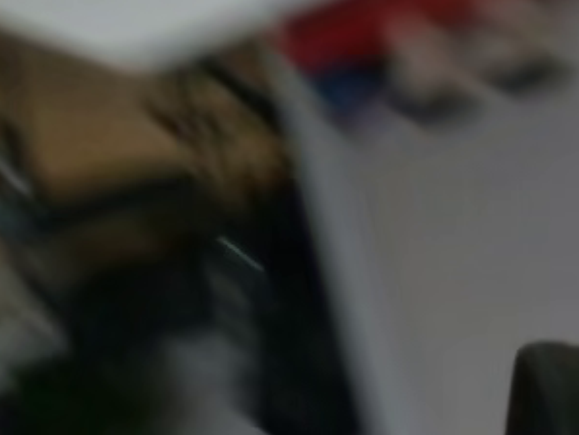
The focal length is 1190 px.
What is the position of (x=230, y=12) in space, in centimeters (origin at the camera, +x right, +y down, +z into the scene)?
(-3.1, -10.9, 62.5)

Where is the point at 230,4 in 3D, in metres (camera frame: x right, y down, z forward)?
(-0.031, -0.112, 0.619)

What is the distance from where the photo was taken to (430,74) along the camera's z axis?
141.2 centimetres

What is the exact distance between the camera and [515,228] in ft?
4.574

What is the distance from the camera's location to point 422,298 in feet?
4.693

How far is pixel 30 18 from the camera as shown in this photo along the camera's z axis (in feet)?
1.857

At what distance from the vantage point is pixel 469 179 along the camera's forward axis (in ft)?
4.640

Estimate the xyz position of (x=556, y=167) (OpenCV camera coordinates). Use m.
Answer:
(0.300, -0.057, 1.380)

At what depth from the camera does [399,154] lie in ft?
4.738

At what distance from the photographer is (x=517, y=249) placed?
4.573 ft

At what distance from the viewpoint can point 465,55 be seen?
4.589ft

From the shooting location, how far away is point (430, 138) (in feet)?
4.692

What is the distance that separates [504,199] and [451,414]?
257mm
